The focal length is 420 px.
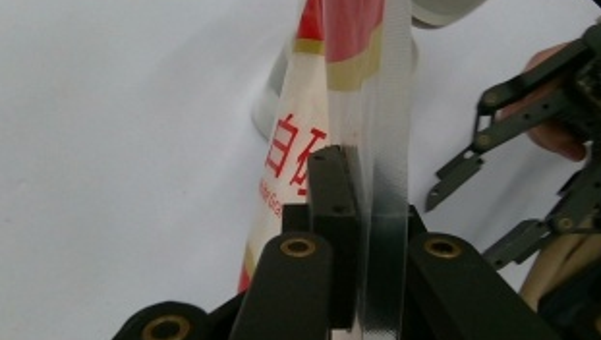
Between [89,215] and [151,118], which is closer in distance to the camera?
[89,215]

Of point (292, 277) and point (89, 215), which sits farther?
point (89, 215)

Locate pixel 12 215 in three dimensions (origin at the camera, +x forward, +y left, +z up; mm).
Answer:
(261, 180, -29)

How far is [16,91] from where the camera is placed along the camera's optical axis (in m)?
0.28

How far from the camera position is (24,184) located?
10.50 inches

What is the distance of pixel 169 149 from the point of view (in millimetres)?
299

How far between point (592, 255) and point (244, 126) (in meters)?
0.36

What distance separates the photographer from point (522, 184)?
0.38 meters

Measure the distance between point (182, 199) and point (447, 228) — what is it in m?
0.21

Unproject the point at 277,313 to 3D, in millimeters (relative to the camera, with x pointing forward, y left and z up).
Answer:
(60, 3, -21)

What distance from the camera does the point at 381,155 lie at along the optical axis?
0.07m

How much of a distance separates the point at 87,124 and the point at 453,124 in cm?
29.4

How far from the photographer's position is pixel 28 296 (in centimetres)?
25.3

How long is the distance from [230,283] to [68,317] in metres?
0.10

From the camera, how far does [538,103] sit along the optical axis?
0.20 m

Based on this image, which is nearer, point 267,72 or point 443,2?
point 443,2

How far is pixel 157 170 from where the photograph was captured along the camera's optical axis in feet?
0.96
